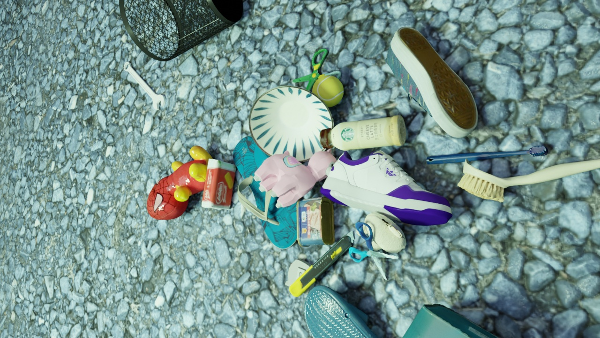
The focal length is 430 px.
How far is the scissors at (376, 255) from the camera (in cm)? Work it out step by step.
Edges: (357, 222), (386, 280)
Actual size across the line of sight ≈ 11.7 cm
Size in the image = √((386 - 357)² + (280 - 222)²) = 65 px
Depth = focal length × actual size / size in the image = 430 × 11.7 / 65 = 77.4 cm
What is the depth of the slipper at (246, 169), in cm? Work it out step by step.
Edges: (236, 144), (294, 242)
Actual size across the line of sight ≈ 25.4 cm
Size in the image = √((294 - 236)² + (242 - 144)²) = 114 px
Depth = focal length × actual size / size in the image = 430 × 25.4 / 114 = 95.8 cm
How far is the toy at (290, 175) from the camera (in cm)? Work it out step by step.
Edges: (276, 206), (335, 157)
Actual size across the line of sight ≈ 15.6 cm
Size in the image = √((335 - 276)² + (206 - 157)²) = 77 px
Depth = focal length × actual size / size in the image = 430 × 15.6 / 77 = 87.1 cm
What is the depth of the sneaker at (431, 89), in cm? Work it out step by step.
Edges: (392, 37), (473, 129)
Actual size across the line of sight ≈ 22.2 cm
Size in the image = √((473 - 392)² + (129 - 37)²) = 123 px
Depth = focal length × actual size / size in the image = 430 × 22.2 / 123 = 77.6 cm
